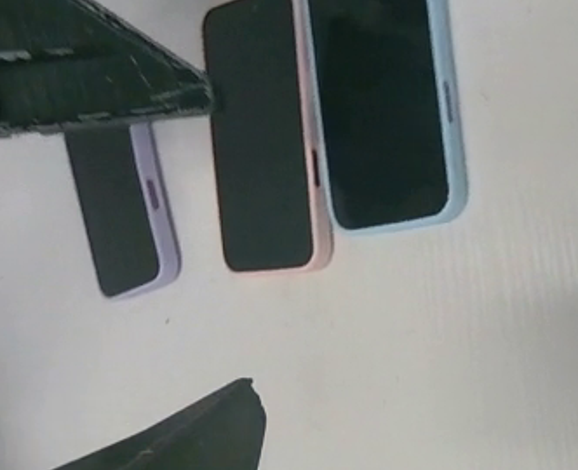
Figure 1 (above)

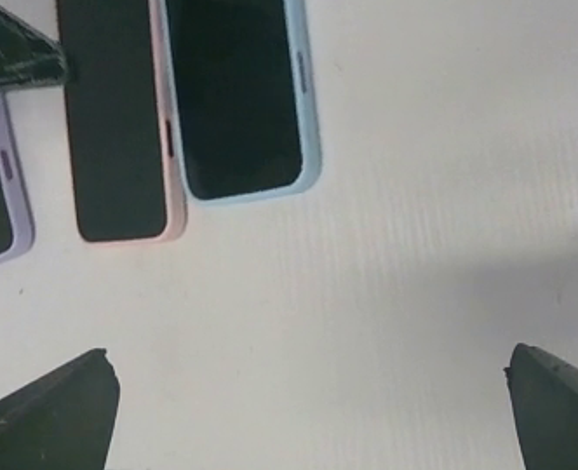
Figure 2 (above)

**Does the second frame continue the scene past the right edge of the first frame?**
yes

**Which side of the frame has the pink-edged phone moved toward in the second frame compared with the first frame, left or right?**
left

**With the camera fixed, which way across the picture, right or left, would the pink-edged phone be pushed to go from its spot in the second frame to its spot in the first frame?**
right

